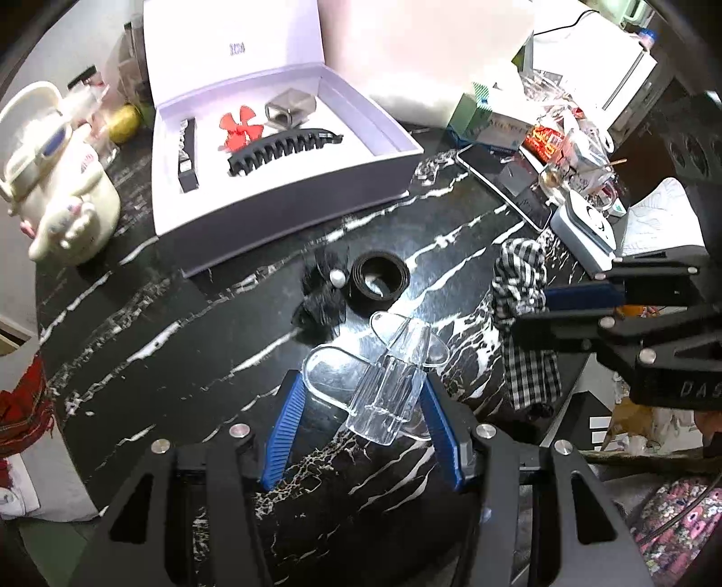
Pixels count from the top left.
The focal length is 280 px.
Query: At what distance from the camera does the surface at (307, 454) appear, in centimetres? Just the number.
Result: 16.8
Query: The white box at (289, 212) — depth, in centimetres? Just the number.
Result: 20.4
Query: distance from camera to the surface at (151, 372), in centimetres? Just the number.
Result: 16.5
